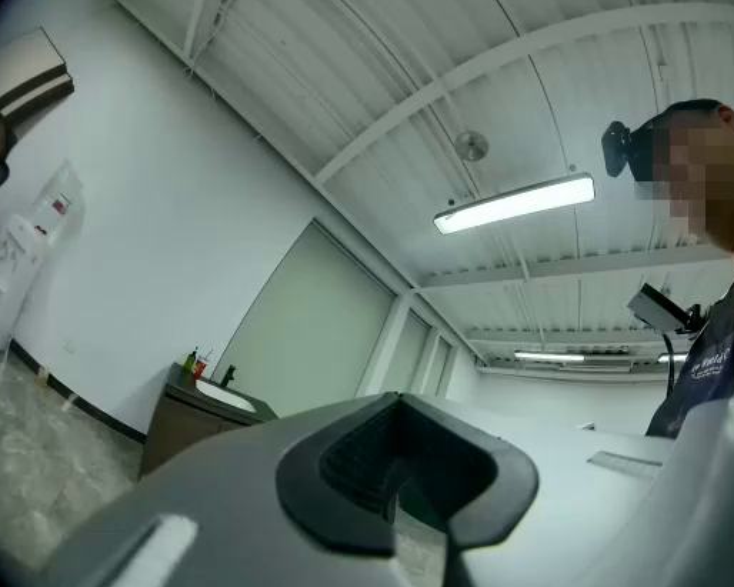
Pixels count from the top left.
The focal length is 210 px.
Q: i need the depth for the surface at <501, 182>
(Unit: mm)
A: About 1346mm.
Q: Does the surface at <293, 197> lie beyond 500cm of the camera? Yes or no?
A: no
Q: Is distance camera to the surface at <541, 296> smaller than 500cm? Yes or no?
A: yes
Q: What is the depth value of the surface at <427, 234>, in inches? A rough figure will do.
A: I'd say 87in.
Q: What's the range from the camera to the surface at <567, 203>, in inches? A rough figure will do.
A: 37in.
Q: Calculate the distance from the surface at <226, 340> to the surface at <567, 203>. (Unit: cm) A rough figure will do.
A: About 263cm, straight-line.
